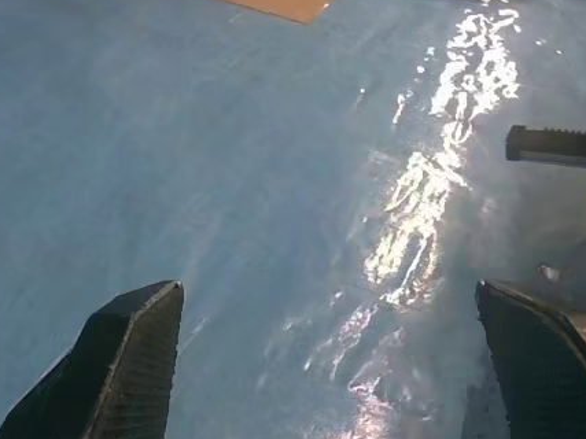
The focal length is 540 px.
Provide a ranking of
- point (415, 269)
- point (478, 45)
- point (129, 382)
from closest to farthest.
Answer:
point (129, 382) < point (415, 269) < point (478, 45)

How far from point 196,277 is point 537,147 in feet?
0.49

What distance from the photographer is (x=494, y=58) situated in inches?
15.53

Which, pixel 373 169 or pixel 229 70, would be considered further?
pixel 229 70

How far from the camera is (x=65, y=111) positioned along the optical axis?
0.28m

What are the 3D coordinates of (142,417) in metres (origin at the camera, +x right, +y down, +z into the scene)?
(-0.022, 0.029, 0.077)

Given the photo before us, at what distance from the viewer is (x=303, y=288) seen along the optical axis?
219mm

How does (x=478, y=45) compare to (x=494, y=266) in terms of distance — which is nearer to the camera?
(x=494, y=266)

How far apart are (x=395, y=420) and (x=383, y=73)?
0.798 feet

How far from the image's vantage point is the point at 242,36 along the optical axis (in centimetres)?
37.1

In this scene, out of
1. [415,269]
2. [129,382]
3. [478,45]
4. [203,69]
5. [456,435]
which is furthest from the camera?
[478,45]

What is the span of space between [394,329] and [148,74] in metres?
0.21

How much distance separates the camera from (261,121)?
0.991ft

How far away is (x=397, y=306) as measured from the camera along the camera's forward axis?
0.719 ft

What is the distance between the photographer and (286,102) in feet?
1.05

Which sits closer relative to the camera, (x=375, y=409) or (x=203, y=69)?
(x=375, y=409)

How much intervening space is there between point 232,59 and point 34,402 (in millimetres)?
309

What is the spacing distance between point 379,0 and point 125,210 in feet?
1.00

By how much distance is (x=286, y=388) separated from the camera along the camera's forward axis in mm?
185

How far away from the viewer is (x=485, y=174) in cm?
29.5

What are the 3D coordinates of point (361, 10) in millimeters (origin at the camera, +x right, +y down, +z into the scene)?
(53, -162, 426)

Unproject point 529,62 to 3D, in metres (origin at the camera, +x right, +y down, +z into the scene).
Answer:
(0.169, -0.112, 0.397)

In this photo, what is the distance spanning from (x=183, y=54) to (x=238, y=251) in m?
0.17
